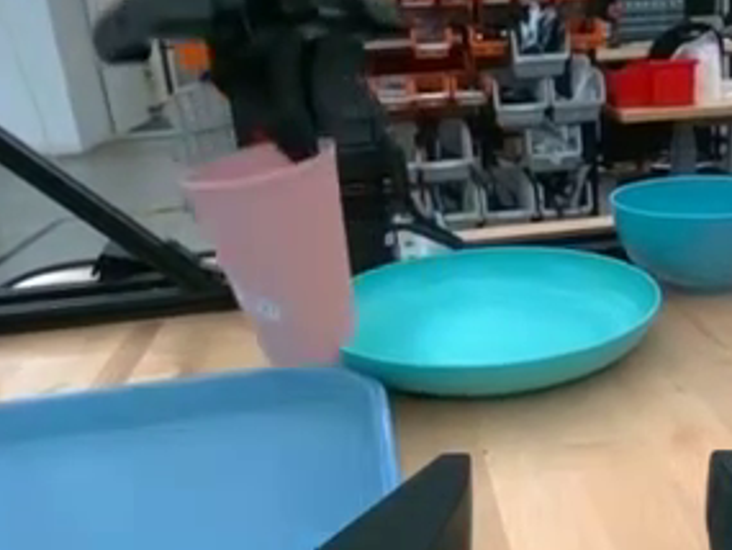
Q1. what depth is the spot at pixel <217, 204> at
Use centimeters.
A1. 44.6 centimeters

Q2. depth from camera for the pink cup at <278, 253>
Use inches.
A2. 17.8 inches

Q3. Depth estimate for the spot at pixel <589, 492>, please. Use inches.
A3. 16.0 inches

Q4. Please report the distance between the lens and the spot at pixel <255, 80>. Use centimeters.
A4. 47.7 centimeters

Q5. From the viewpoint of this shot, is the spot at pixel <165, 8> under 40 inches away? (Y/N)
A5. Y

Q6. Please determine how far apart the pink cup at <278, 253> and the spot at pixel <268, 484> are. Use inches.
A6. 4.9 inches

